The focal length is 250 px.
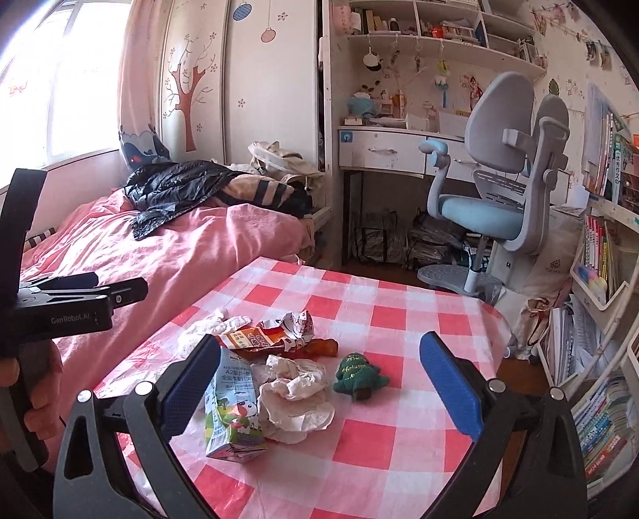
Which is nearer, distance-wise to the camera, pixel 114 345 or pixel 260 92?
pixel 114 345

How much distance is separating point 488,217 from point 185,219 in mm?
840

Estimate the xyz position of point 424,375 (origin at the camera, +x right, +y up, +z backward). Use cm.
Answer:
(13.3, -13.5, -27.0)

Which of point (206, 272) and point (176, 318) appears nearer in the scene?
point (176, 318)

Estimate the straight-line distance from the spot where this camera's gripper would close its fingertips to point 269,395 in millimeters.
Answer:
135

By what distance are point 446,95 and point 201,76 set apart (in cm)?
149.8

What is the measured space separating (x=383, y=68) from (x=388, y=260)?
126.9cm

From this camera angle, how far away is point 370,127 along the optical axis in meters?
0.964

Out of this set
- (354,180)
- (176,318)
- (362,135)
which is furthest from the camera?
(354,180)

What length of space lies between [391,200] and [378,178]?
174 millimetres

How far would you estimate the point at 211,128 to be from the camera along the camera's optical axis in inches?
45.75

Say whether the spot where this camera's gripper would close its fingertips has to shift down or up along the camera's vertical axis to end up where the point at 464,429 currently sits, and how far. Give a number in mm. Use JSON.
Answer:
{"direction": "down", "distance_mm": 20}

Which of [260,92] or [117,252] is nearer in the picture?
[117,252]

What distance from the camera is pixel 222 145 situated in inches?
47.08

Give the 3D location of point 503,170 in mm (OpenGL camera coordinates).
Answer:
(490, 261, -479)

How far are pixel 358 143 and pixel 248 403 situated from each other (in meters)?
1.106

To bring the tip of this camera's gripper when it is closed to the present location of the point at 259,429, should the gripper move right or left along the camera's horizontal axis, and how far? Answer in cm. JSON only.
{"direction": "left", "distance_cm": 5.4}

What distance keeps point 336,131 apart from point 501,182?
758mm

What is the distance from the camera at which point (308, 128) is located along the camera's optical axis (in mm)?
1027

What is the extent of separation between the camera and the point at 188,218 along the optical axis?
61.9 centimetres

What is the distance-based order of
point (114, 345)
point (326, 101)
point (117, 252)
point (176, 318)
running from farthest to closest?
point (326, 101) > point (117, 252) > point (176, 318) > point (114, 345)

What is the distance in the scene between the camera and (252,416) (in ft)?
0.599

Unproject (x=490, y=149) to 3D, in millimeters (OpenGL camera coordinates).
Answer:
(448, 313, -473)

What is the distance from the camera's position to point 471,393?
0.064 metres

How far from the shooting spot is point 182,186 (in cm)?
74.6

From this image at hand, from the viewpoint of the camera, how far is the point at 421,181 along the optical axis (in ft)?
4.707

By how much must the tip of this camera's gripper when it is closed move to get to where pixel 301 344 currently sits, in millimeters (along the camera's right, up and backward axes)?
(-23, -56, -159)
